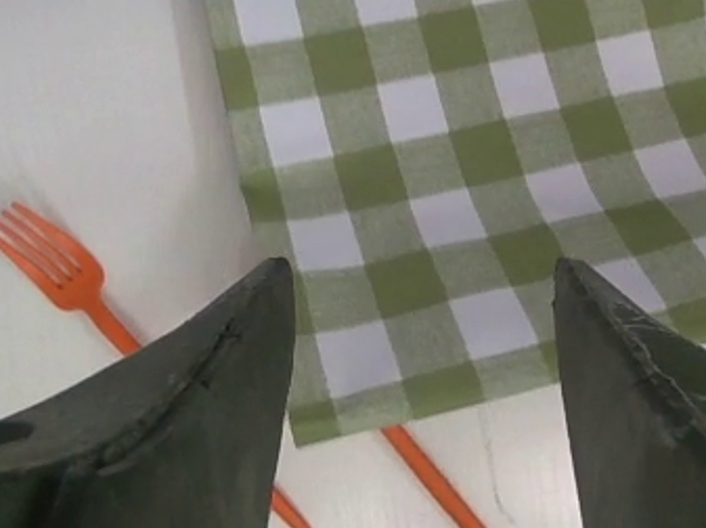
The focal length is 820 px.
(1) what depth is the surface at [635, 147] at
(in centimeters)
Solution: I'd say 33.1 cm.
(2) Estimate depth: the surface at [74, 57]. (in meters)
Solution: Close to 0.332 m.
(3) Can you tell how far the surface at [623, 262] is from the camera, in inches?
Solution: That's 12.5 in.
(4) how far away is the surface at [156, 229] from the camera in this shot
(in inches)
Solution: I'd estimate 13.3 in.
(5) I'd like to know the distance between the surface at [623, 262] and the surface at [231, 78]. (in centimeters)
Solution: Estimated: 17.4 cm.
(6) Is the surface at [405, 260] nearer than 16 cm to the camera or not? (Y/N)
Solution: N
